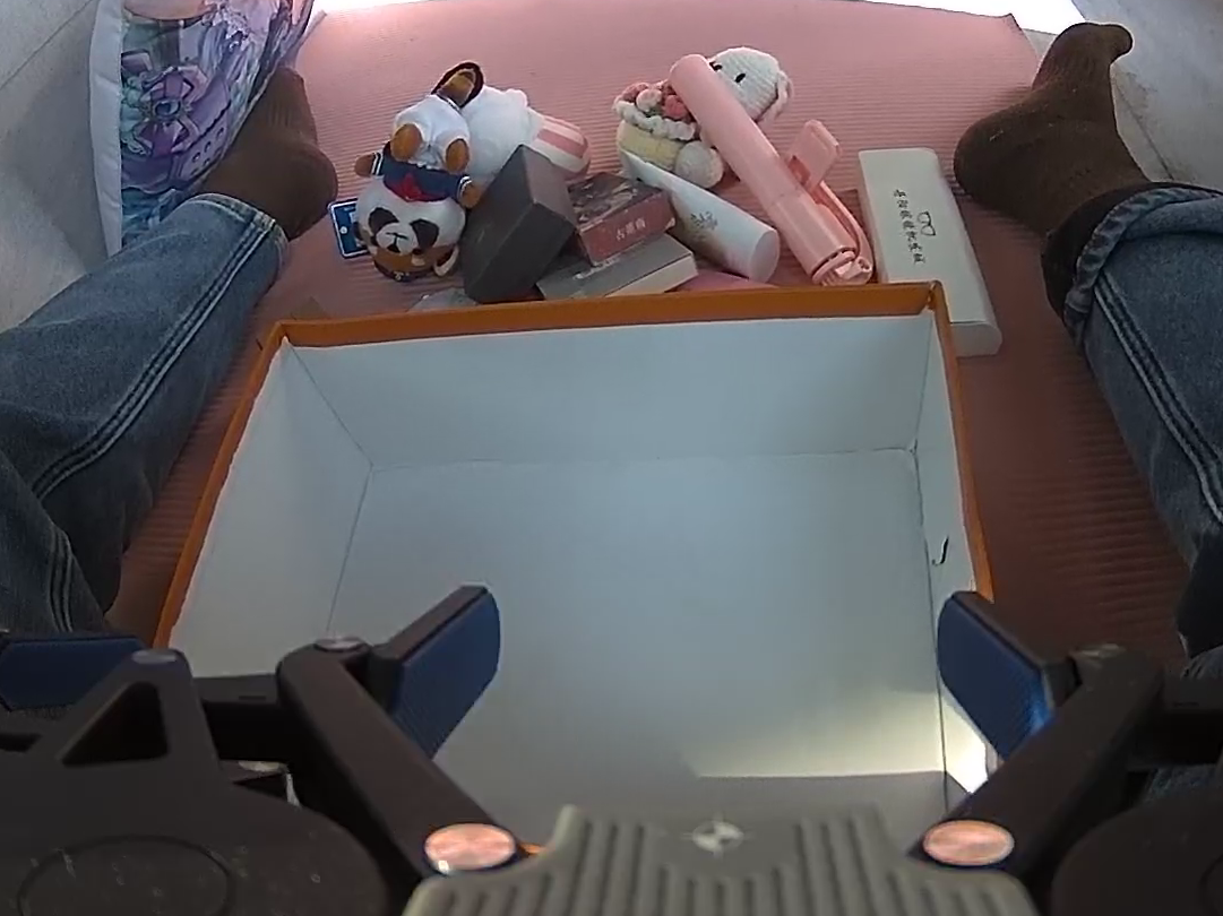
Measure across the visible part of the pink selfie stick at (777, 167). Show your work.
True size ≈ 5.6 cm
Opposite edges: (750, 188), (827, 129)
Size in pixels = √((827 - 750)² + (188 - 129)²) = 97 px
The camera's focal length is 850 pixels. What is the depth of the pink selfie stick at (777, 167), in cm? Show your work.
Depth = focal length · true size / size in pixels = 850 · 5.6 / 97 = 49.1 cm
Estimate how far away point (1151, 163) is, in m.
0.548
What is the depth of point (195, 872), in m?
0.046
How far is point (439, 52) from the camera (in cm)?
73.0
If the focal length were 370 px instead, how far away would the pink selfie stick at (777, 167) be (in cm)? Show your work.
Depth = focal length · true size / size in pixels = 370 · 5.6 / 97 = 21.4 cm
